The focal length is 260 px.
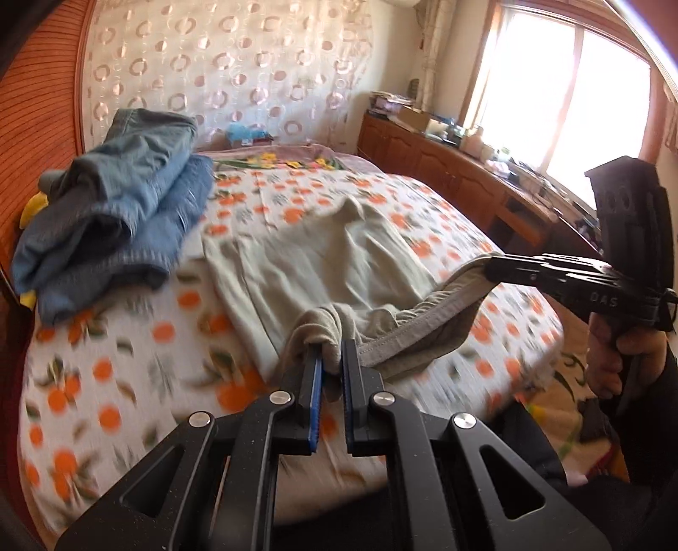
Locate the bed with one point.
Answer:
(98, 372)

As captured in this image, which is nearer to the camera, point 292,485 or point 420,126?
point 292,485

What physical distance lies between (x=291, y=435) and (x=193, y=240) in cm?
26.4

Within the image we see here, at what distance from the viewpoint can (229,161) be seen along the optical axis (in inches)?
43.05

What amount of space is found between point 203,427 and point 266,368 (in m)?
0.11

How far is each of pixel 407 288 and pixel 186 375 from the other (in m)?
0.20

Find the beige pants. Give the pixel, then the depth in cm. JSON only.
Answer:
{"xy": [322, 262], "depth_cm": 25.5}

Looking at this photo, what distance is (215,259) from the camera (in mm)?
236

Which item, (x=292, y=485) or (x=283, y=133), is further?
(x=283, y=133)

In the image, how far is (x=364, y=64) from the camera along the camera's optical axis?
1634mm

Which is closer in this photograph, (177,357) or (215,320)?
(177,357)

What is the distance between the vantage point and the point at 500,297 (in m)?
0.31

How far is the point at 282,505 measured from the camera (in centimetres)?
11.4

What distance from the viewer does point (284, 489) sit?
121mm

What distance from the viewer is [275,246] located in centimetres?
26.5

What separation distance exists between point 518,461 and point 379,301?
7.47 inches

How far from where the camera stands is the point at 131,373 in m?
0.15

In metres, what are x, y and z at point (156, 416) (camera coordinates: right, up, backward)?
(-0.121, -0.090, -0.132)

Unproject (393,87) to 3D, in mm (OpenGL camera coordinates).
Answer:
(578, 1862, -1902)
